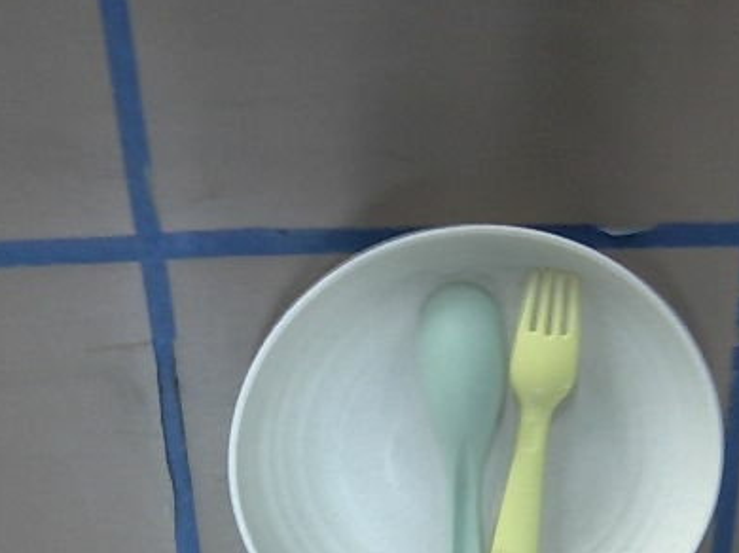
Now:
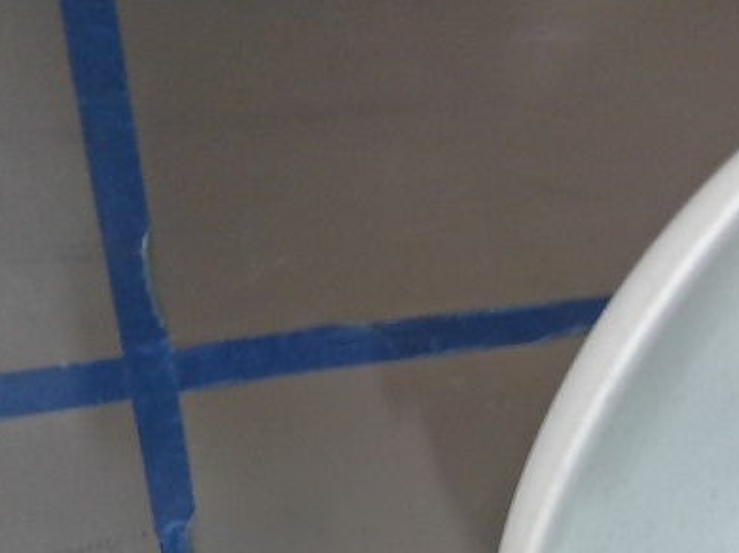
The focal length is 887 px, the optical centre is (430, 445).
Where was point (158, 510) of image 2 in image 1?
[154, 329]
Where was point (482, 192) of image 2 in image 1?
[350, 150]
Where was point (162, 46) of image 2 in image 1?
[160, 61]
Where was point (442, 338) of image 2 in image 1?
[328, 240]
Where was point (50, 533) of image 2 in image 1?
[94, 336]
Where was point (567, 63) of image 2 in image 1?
[403, 73]
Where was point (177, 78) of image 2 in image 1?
[168, 79]
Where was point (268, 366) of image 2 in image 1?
[219, 248]
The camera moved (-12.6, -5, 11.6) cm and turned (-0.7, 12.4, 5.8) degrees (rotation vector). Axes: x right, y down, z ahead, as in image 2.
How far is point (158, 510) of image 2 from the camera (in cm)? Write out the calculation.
Same point in image 1: (154, 329)
Lens distortion: small
Without the rotation = (154, 329) rotated by (0.7, -12.4, -5.8) degrees = (-88, 348)
Disparity in x = -88 − 158 = -246 px
Pixels from centre = -88 − 430 = -518 px
Depth = (focal length × move right − pixels from centre × move ahead) / disparity = (887 × (-12.6) − (-518) × 11.6) / (-246) = (-11176.2 − (-6008.8)) / (-246) = -5167.4 / (-246) = 21.0 cm
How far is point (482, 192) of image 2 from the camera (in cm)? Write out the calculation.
Same point in image 1: (350, 150)
Lens distortion: small
Without the rotation = (350, 150) rotated by (0.7, -12.4, -5.8) degrees = (117, 143)
Disparity in x = 117 − 482 = -365 px
Pixels from centre = 117 − 430 = -313 px
Depth = (focal length × move right − pixels from centre × move ahead) / disparity = (887 × (-12.6) − (-313) × 11.6) / (-365) = (-11176.2 − (-3630.8)) / (-365) = -7545.4 / (-365) = 20.7 cm
